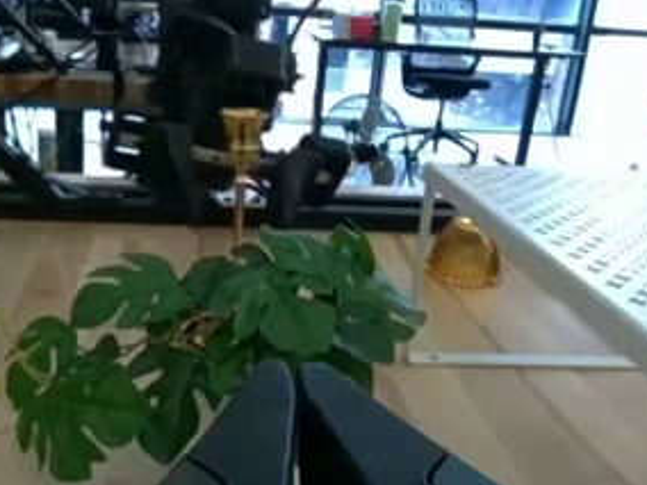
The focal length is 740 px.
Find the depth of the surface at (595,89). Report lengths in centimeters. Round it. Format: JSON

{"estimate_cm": 383}

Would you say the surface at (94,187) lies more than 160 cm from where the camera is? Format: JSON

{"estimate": false}

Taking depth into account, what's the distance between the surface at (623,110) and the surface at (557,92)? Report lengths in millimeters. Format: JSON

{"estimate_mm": 366}

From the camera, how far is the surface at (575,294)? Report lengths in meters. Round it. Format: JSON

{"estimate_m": 0.30}

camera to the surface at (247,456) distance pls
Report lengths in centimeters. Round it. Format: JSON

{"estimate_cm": 7}

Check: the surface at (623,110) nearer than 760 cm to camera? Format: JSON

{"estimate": true}

